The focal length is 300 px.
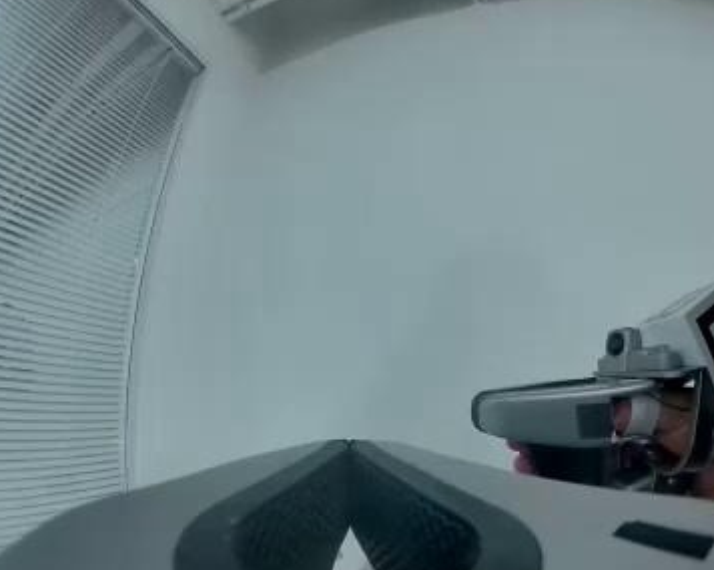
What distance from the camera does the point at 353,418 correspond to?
2.692ft

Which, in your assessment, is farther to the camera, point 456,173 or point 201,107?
point 201,107

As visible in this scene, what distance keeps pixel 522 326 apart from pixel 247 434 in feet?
3.00

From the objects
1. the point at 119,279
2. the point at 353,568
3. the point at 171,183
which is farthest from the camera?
the point at 171,183

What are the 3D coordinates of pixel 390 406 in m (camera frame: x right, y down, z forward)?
(0.091, 0.335, 0.794)

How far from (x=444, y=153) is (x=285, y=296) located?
27.71 inches

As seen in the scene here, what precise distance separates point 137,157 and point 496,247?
1.17 m

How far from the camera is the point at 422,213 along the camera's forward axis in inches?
35.30

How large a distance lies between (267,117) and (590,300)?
1.47 metres

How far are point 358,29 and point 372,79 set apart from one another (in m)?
0.45

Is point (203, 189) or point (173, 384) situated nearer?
point (173, 384)

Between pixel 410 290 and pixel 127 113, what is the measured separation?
1.11 meters

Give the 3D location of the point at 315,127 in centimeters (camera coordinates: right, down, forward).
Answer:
(-17.0, -65.1, 116.4)

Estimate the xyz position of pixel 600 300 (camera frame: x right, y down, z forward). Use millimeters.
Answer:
(632, 36, 660)

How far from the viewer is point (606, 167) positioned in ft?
2.34

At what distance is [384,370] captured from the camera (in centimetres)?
82.6

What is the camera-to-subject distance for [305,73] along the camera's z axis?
4.263ft

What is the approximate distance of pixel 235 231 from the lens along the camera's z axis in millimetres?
1176

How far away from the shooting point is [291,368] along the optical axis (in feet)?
3.04

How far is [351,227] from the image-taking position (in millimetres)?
976

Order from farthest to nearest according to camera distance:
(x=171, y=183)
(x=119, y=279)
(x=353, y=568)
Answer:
(x=171, y=183), (x=119, y=279), (x=353, y=568)

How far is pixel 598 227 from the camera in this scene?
2.281 ft

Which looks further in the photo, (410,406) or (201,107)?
(201,107)
